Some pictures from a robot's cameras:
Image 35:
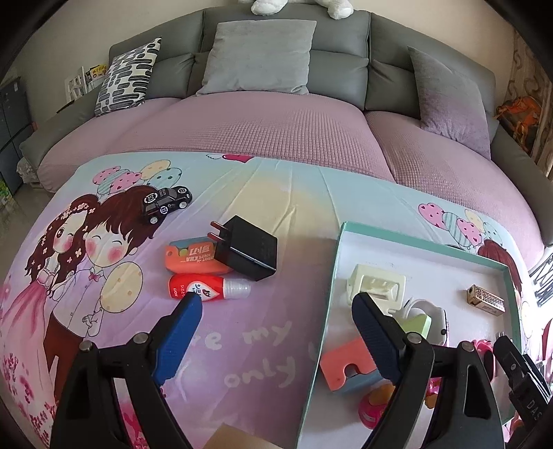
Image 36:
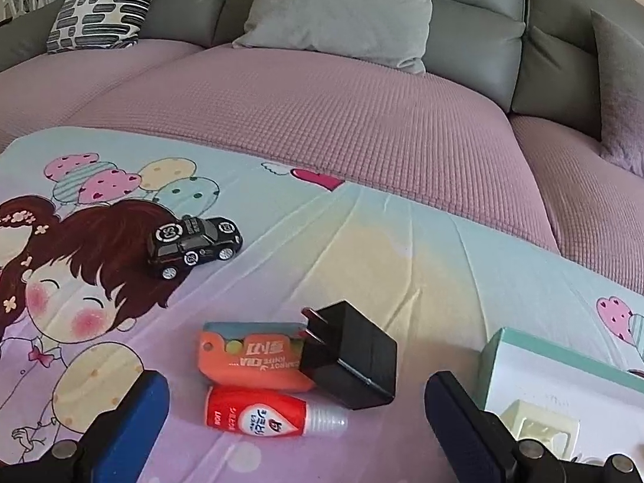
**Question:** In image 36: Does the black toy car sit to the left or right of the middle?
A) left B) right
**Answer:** A

